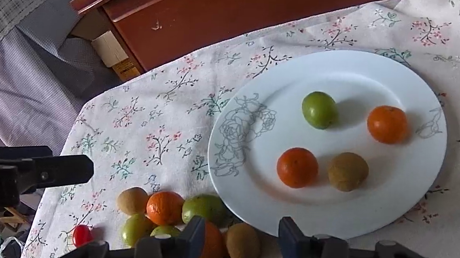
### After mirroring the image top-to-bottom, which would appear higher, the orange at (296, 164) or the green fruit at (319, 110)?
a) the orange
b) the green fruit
a

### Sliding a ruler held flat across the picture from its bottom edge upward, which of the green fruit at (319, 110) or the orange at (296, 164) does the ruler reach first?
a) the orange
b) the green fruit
a

